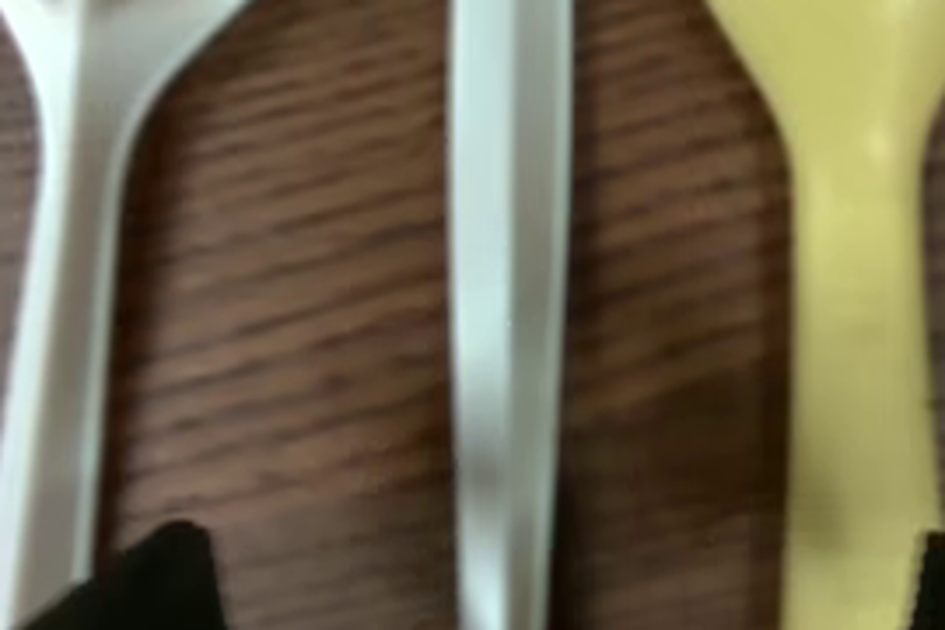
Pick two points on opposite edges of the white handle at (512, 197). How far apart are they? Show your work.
Physical size ~ 1.1 cm
Edge pixels: (452, 196), (568, 198)
Size in pixels = sqrt((568 - 452)**2 + (198 - 196)**2) = 116 px
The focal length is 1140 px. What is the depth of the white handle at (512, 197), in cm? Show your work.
Distance from the camera = focal length * physical size / size in pixels = 1140 * 1.1 / 116 = 10.8 cm
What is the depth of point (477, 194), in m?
0.113
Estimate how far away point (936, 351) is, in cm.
11.5
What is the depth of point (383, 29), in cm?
11.3
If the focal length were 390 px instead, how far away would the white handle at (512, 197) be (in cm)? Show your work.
Distance from the camera = focal length * physical size / size in pixels = 390 * 1.1 / 116 = 3.7 cm
